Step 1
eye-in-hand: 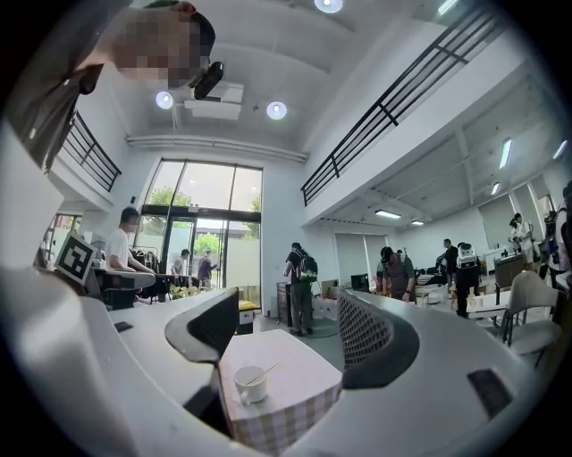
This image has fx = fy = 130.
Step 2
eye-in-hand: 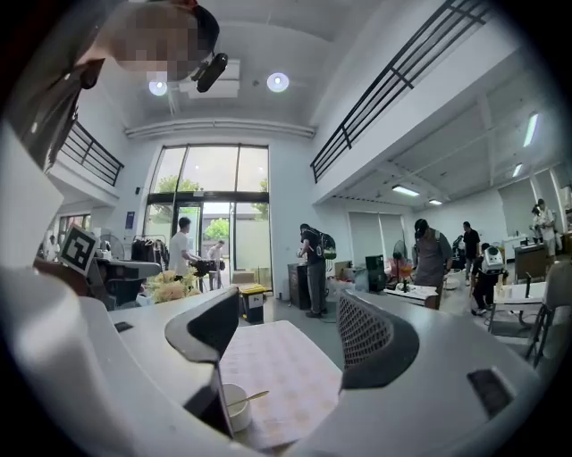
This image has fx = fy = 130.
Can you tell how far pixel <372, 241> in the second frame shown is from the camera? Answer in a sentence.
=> I'd estimate 3.78 m.
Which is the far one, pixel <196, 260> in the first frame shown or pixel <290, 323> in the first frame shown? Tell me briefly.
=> Farther: pixel <196, 260> in the first frame shown
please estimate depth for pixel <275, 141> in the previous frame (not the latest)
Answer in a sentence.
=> The depth is 4.07 m.
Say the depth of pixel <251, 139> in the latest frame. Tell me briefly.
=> Close to 3.54 m.
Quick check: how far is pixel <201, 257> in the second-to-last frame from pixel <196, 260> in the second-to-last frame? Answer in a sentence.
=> The distance is about 0.13 m.
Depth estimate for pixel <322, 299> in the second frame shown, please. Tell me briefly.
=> Approximately 2.05 m.
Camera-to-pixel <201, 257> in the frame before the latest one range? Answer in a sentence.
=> That's 3.00 m.
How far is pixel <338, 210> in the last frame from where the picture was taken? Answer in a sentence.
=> It's about 3.69 m away.
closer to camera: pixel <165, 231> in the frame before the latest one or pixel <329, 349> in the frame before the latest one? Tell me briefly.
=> Pixel <329, 349> in the frame before the latest one.
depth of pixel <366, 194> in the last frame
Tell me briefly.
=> Around 3.38 m.
